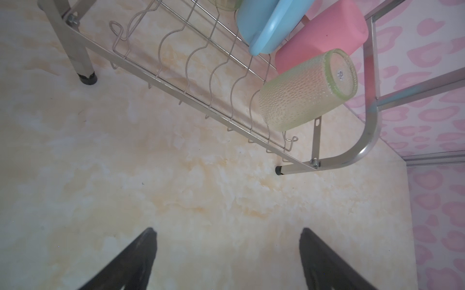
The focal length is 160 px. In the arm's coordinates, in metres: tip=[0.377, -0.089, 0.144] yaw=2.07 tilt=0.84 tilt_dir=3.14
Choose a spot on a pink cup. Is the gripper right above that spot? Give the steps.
Pink cup: pixel (338, 28)
Going straight down, the gripper lands at: (173, 211)
Error right in the picture ≈ 0.147 m
Error up in the picture ≈ 0.203 m
Picture right, in the arm's axes = (cos(yaw), sin(yaw)) = (cos(2.07), sin(2.07)) = (-0.479, 0.878)
Picture up, in the arm's axes = (-sin(yaw), cos(yaw)) = (-0.878, -0.479)
Move = error right × picture right + error up × picture up = 0.147 × (-0.479, 0.878) + 0.203 × (-0.878, -0.479) = (-0.249, 0.032) m
Target = tip + move = (0.377, -0.089) + (-0.249, 0.032) = (0.128, -0.057) m
Length of the move = √((-0.249)² + 0.032²) = 0.251 m
Lined up (within 0.02 m)? 0.251 ≥ 0.02, so no
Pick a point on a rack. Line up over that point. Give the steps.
Rack: pixel (233, 113)
Going straight down, the gripper lands at: (173, 211)
Error right in the picture ≈ 0.087 m
Error up in the picture ≈ 0.144 m
Picture right, in the arm's axes = (cos(yaw), sin(yaw)) = (cos(2.07), sin(2.07)) = (-0.479, 0.878)
Picture up, in the arm's axes = (-sin(yaw), cos(yaw)) = (-0.878, -0.479)
Move = error right × picture right + error up × picture up = 0.087 × (-0.479, 0.878) + 0.144 × (-0.878, -0.479) = (-0.168, 0.007) m
Target = tip + move = (0.377, -0.089) + (-0.168, 0.007) = (0.209, -0.082) m
Length of the move = √((-0.168)² + 0.007²) = 0.168 m
Lined up before the move (within 0.02 m)? 0.168 ≥ 0.02, so no
